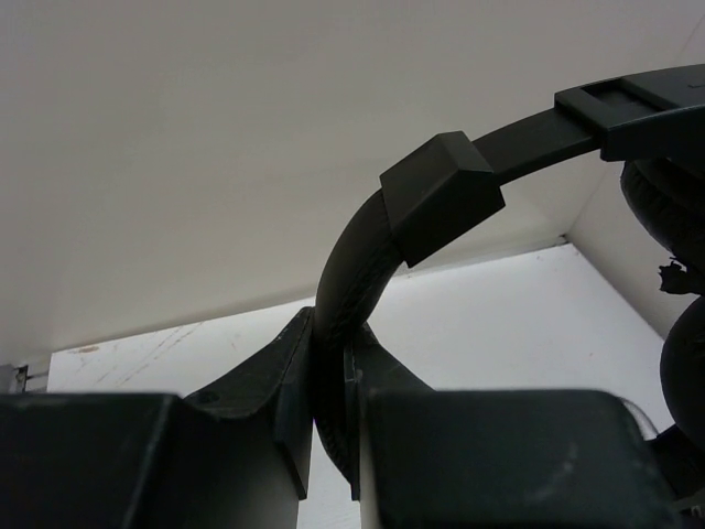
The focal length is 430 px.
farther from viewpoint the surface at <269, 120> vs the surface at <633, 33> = the surface at <633, 33>
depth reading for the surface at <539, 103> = 71 cm
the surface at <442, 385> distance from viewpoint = 74 cm
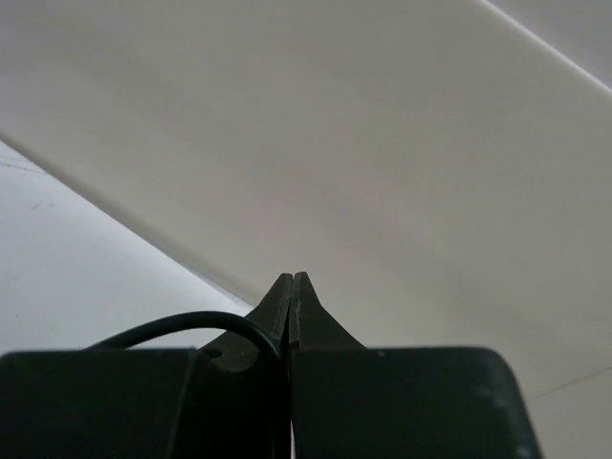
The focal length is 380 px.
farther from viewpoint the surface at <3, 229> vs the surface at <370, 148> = the surface at <3, 229>
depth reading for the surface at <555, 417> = 54 cm
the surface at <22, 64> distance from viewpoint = 54 cm
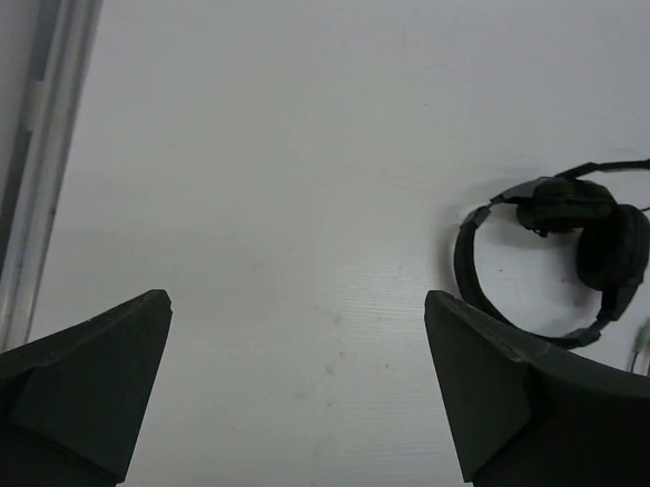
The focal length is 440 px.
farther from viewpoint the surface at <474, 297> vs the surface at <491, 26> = the surface at <491, 26>
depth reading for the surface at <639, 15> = 62 cm
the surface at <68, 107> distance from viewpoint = 46 cm
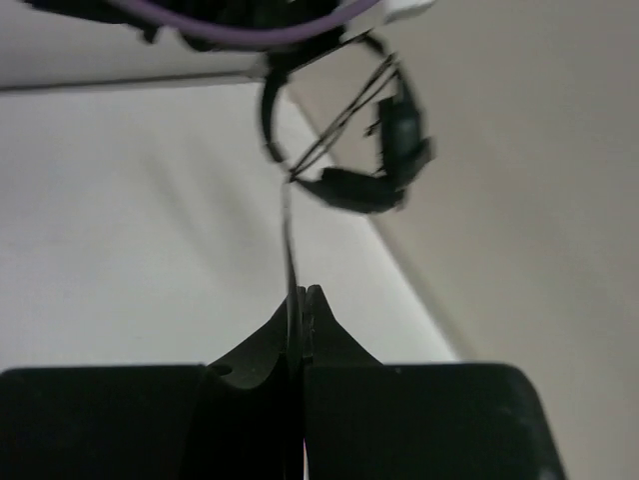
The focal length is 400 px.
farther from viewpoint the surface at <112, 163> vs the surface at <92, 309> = the surface at <112, 163>
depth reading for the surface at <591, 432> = 59 cm
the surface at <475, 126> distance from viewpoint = 59 cm
